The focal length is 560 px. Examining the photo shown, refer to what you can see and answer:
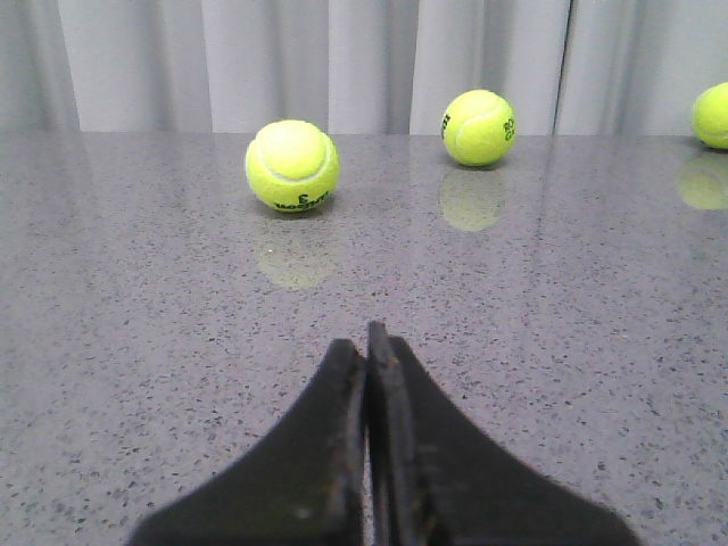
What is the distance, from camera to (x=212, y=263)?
343 mm

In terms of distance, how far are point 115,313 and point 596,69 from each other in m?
0.544

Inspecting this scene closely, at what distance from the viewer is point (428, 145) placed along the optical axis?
59.8cm

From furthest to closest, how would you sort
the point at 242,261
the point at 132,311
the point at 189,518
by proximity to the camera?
the point at 242,261 > the point at 132,311 > the point at 189,518

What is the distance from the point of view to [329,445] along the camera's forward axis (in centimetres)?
7.6

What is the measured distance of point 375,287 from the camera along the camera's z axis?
31.4cm

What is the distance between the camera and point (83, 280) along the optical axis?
0.324 meters

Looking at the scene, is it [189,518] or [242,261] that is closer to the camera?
[189,518]

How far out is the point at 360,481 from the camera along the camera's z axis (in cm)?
8.2

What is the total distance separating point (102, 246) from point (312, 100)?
340 mm

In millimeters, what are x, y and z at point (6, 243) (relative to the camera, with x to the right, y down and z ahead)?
(-237, -2, 371)

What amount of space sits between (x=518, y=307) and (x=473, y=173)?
0.235 meters

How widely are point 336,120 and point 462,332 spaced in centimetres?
41.8

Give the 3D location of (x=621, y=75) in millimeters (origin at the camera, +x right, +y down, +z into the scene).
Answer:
(285, -191, 624)

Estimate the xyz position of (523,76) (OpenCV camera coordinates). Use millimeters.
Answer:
(175, -188, 617)

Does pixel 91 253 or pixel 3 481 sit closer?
pixel 3 481

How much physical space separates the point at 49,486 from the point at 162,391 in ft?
0.174

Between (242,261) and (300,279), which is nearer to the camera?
(300,279)

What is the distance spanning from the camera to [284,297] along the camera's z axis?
0.304m

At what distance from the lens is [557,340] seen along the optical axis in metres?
0.265

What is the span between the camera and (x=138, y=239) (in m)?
0.377

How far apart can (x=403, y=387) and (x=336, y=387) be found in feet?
0.038

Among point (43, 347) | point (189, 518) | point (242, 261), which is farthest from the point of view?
point (242, 261)
